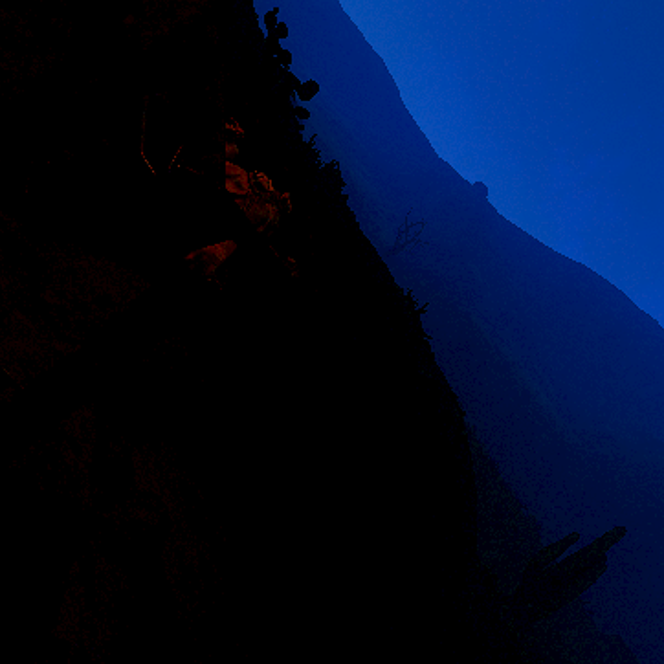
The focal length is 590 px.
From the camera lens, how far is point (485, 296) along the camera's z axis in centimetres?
6949

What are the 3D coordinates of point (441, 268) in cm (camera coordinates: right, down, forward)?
(1274, -724, 6696)

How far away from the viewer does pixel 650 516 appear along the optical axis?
162 ft

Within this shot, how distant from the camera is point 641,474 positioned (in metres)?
54.8

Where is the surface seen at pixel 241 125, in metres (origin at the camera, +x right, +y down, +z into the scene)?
(-0.57, -1.33, 3.80)

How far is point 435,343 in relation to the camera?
5300 centimetres

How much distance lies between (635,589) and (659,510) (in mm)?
11163

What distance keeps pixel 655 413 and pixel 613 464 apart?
2352 cm

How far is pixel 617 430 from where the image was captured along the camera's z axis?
63.8m

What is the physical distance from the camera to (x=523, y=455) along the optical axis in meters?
47.5

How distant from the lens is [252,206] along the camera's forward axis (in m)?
3.44

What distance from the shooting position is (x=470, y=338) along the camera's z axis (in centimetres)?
5546

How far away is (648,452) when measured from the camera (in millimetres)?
59782

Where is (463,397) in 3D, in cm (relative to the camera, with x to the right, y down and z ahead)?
(1077, 530, 4732)
